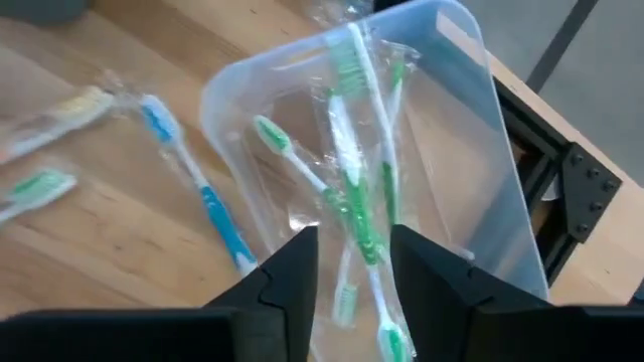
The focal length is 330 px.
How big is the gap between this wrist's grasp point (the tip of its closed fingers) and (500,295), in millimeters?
53

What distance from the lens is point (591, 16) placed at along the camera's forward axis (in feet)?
4.06

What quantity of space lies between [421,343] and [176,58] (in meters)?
0.20

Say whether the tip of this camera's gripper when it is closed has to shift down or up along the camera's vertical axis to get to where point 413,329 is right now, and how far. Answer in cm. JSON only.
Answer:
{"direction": "down", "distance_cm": 2.0}

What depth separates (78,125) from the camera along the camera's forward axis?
191 mm

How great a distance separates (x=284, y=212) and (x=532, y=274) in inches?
7.41

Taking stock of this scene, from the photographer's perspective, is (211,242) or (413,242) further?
(211,242)

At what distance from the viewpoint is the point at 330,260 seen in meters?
0.24

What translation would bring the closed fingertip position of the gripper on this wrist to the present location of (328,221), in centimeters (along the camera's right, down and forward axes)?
(-1.0, 1.1, 12.7)

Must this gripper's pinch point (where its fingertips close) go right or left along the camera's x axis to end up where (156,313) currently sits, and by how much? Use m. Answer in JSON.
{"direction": "left", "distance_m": 0.029}

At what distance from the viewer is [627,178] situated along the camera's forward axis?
0.922ft

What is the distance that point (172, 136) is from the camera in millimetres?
198

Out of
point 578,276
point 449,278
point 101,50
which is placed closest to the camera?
point 449,278

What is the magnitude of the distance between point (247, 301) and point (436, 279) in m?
0.04

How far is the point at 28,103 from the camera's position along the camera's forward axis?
0.19m

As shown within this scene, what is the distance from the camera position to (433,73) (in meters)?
0.23

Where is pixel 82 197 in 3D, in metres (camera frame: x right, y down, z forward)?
(-0.154, 0.011, 0.201)

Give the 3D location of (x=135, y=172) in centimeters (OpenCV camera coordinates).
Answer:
(-12.3, -0.5, 20.6)

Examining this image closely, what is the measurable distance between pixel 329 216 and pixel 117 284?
0.15 metres

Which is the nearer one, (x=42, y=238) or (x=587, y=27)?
(x=42, y=238)

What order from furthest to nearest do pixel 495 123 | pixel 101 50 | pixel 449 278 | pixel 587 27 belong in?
pixel 587 27 > pixel 495 123 > pixel 101 50 > pixel 449 278

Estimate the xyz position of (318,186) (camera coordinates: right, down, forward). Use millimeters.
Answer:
(-6, 4, 206)

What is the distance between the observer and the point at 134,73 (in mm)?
198

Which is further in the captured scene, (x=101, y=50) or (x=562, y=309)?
(x=101, y=50)

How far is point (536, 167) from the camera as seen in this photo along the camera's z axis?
9.73 inches

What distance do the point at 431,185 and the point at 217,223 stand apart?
0.16m

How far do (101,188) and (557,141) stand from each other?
1.055ft
